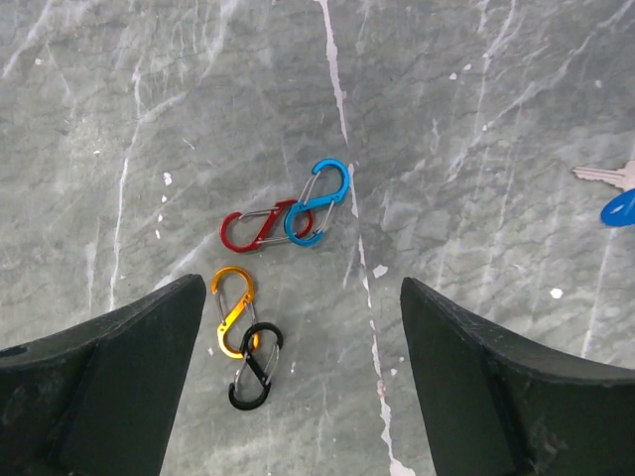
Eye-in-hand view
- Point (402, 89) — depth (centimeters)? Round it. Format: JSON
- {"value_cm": 22}
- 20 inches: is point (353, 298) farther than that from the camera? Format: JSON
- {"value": false}
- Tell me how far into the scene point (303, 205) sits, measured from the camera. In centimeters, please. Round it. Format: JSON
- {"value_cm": 21}
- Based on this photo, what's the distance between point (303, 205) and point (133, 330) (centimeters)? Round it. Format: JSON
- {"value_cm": 12}
